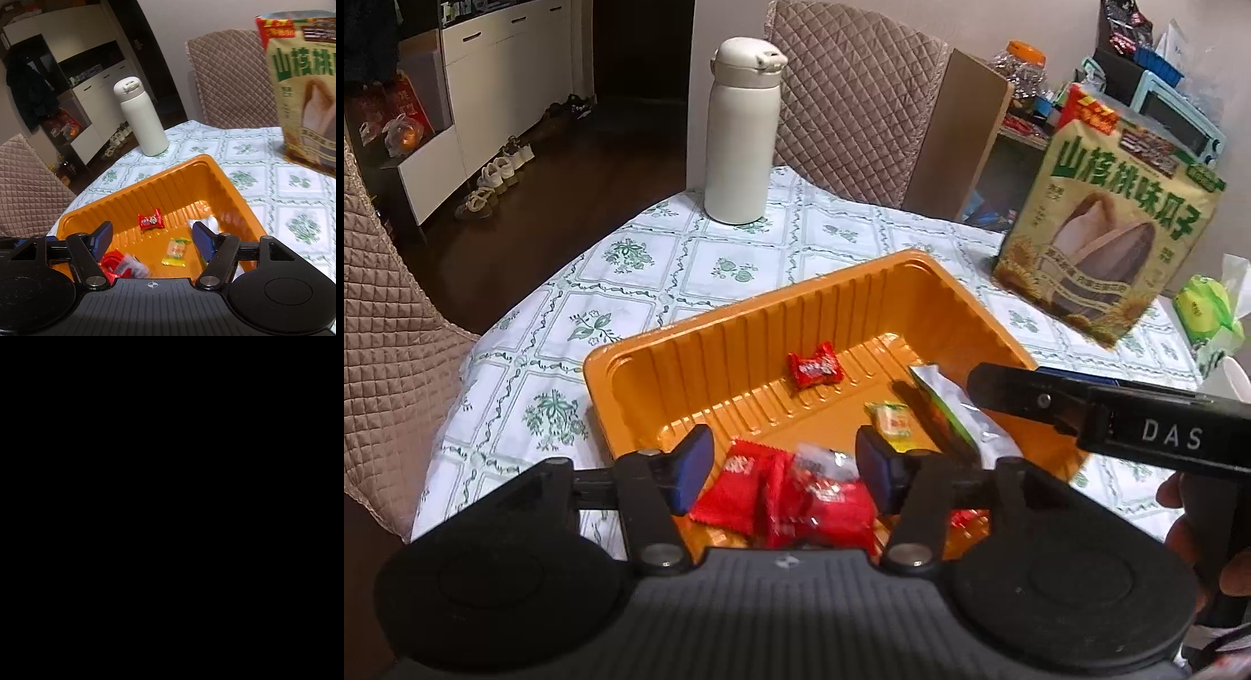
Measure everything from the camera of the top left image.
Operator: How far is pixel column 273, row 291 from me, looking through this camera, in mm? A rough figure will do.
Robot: 46
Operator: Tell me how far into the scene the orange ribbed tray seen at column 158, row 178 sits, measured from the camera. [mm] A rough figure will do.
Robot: 284
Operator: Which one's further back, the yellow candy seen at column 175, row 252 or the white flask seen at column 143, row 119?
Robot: white flask
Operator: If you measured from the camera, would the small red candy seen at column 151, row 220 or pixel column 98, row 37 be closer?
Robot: small red candy seen at column 151, row 220
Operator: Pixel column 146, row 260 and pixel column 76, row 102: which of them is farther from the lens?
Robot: pixel column 76, row 102
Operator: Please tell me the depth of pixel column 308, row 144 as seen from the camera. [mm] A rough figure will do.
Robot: 243
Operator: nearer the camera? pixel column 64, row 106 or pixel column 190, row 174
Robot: pixel column 190, row 174
